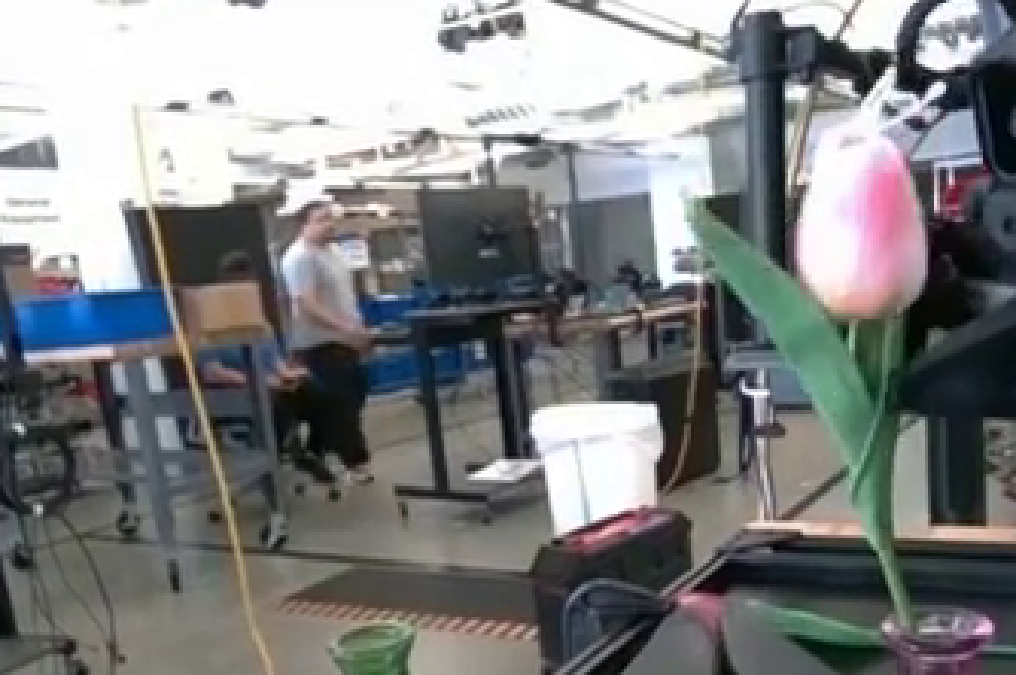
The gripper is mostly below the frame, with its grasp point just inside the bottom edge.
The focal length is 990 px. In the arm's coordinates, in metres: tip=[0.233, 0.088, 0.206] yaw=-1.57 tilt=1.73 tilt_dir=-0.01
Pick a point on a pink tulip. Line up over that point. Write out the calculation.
Pink tulip: at (865, 232)
Spot straight below the gripper: below the picture
Gap right in the picture ≈ 0.061 m
Gap up in the picture ≈ 0.180 m
Picture right, in the arm's axes = (cos(yaw), sin(yaw)) = (cos(-1.57), sin(-1.57)) = (0.001, -1.000)
Picture up, in the arm's axes = (-sin(yaw), cos(yaw)) = (1.000, 0.001)
Move = gap right × picture right + gap up × picture up = 0.061 × (0.001, -1.000) + 0.180 × (1.000, 0.001) = (0.180, -0.061) m
New position = tip + move = (0.233, 0.088) + (0.180, -0.061) = (0.413, 0.027) m
Length of the move = √(0.180² + (-0.061)²) = 0.190 m
Lined up to begin with (within 0.02 m)? 0.190 ≥ 0.02, so no
